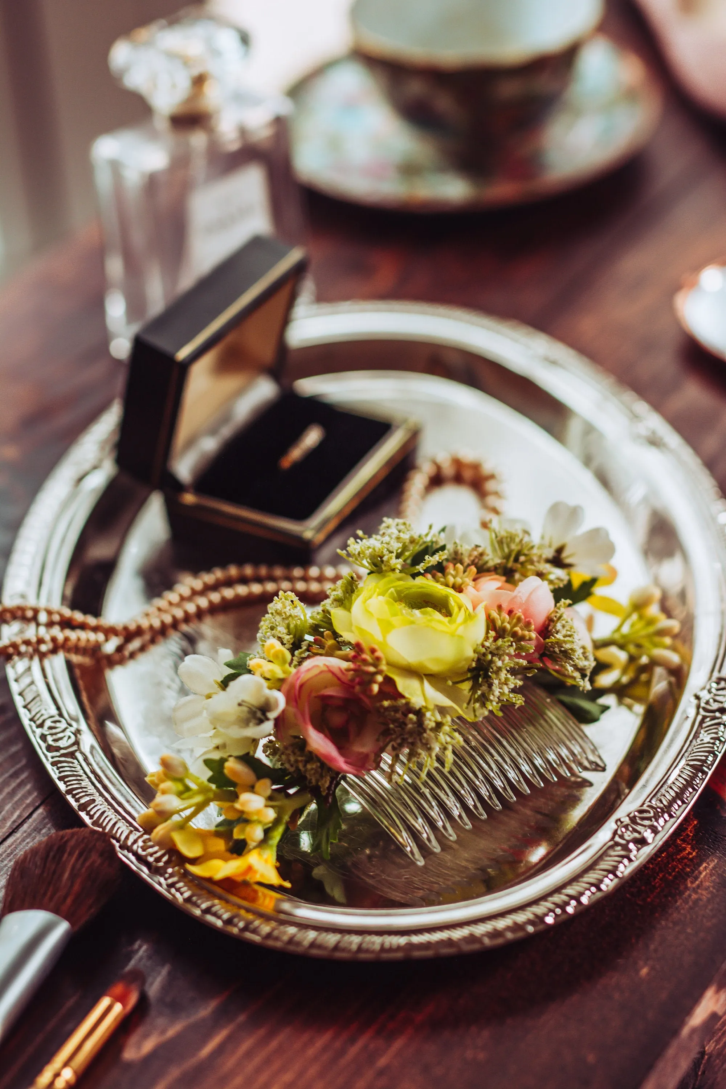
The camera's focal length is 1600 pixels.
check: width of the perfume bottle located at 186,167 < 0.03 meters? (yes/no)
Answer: No
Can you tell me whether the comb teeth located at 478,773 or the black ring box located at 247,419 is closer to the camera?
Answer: comb teeth
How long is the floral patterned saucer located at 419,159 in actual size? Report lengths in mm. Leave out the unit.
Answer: 151
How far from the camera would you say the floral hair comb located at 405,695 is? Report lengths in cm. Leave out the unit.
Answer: 37.6
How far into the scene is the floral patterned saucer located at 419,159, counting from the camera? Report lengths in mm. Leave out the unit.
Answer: 659
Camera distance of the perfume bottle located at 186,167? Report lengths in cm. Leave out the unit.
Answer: 57.3
